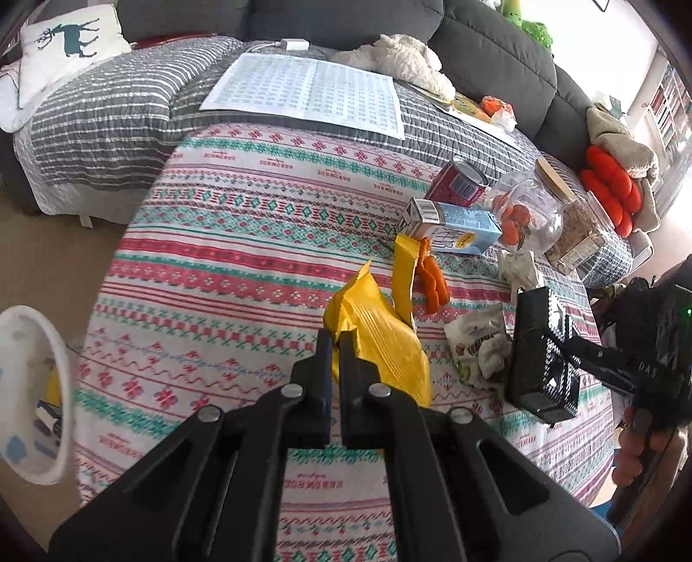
pixel (315, 406) camera range (centimeters) ... 7
pixel (529, 182) camera depth (centimeters) ... 27
pixel (258, 93) z distance from camera (centimeters) ... 31
depth to pixel (190, 406) (centimeters) ... 15
pixel (149, 109) observed depth (centimeters) ... 28
pixel (142, 391) depth (centimeters) ... 14
measured depth of pixel (425, 414) (centimeters) ... 7
